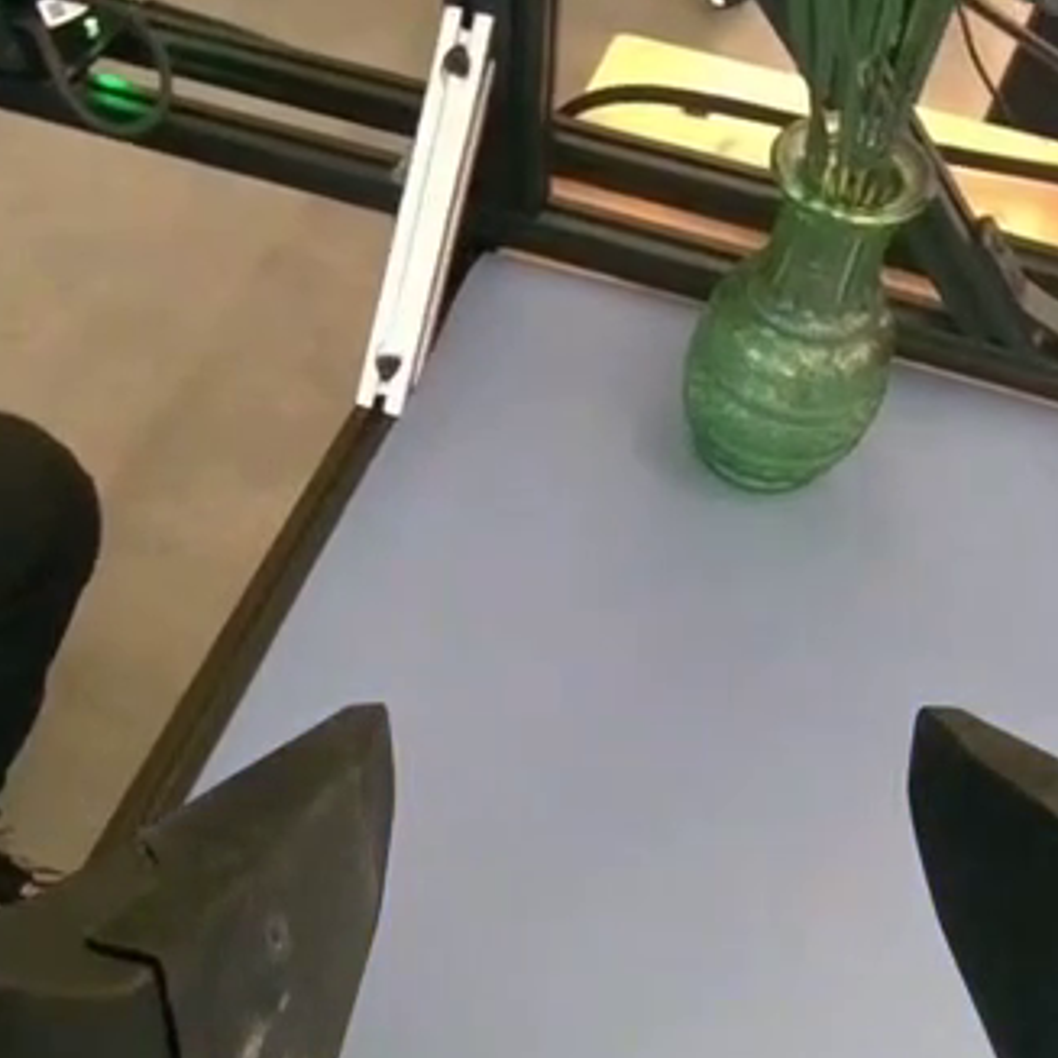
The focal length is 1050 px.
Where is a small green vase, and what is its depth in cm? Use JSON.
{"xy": [787, 363], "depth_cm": 35.2}
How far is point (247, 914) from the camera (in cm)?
6.8
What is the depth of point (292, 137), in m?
0.48
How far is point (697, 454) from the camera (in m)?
0.41
